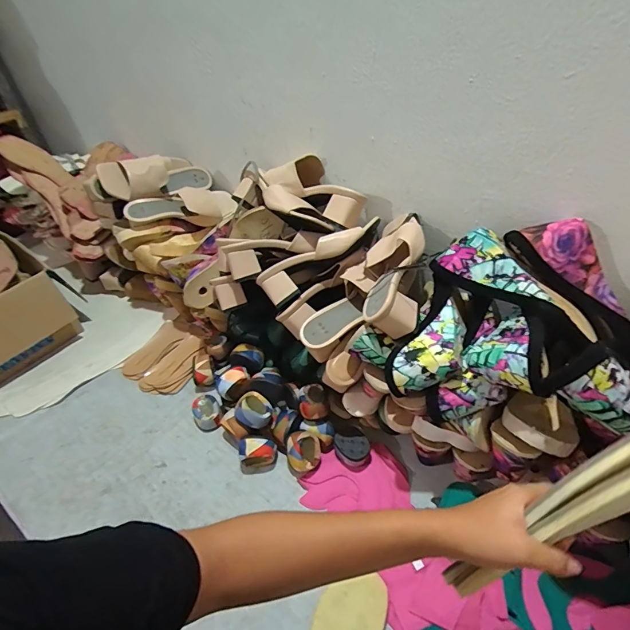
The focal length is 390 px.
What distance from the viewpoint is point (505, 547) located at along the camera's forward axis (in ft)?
1.009

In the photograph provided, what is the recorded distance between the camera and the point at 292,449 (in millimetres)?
617

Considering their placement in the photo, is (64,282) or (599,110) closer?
(599,110)

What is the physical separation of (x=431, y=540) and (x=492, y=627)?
268 millimetres

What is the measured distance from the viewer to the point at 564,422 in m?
0.492

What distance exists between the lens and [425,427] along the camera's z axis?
0.567m

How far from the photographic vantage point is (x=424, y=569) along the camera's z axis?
0.524 m

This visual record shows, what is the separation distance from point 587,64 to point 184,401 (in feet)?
2.548

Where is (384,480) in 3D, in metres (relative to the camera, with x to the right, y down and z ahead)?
(0.111, 0.265, 0.625)

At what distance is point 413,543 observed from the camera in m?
0.326

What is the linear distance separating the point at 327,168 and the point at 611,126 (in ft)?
1.374

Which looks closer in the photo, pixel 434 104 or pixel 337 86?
pixel 434 104

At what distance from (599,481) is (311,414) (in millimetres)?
418

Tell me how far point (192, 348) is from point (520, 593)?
0.686 metres

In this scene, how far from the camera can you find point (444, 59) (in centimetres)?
49.1

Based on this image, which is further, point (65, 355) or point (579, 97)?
point (65, 355)

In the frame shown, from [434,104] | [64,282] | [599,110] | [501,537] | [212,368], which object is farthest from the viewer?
[64,282]

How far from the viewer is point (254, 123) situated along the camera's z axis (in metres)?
0.766

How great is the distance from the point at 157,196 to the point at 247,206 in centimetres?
22.7

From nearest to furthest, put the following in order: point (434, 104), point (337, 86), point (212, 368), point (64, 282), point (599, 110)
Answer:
point (599, 110), point (434, 104), point (337, 86), point (212, 368), point (64, 282)

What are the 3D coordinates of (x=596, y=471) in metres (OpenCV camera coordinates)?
(0.210, 0.117, 0.292)

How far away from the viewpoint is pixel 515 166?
51.3 centimetres

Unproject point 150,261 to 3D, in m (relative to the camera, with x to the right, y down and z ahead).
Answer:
(-0.352, -0.114, 0.834)
